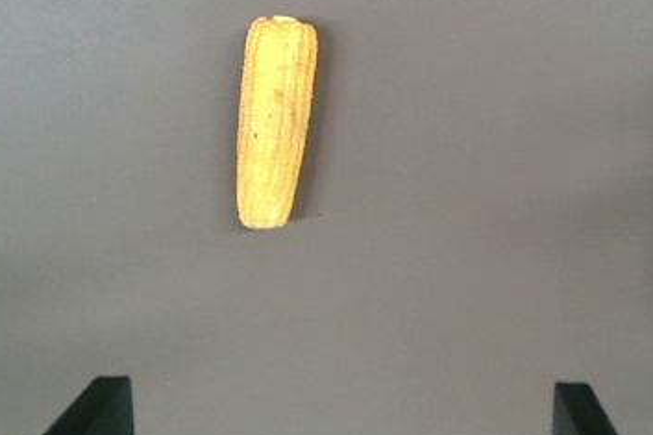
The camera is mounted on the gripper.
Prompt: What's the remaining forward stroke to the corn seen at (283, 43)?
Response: 0.349 m

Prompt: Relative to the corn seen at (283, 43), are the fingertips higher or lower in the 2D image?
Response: lower

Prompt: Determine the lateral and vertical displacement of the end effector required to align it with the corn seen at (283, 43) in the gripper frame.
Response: 0.065 m to the left, 0.086 m up

